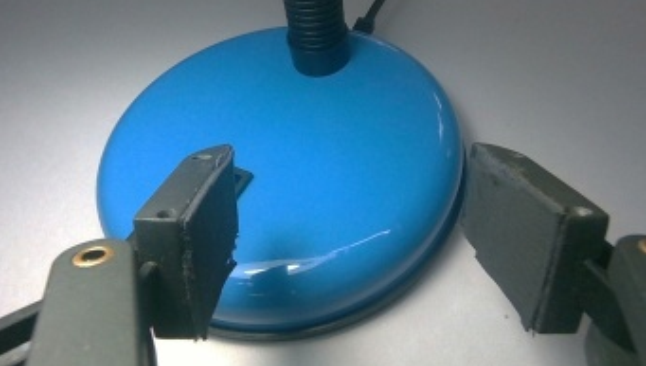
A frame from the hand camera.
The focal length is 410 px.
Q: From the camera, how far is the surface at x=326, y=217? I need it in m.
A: ~0.129 m
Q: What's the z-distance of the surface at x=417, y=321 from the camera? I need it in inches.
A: ~5.1 in
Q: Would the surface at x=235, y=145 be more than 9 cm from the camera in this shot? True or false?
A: True
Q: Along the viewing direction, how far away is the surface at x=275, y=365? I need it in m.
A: ~0.127 m
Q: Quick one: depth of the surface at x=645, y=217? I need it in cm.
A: ~14.3 cm
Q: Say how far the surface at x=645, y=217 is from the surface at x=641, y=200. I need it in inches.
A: ~0.3 in
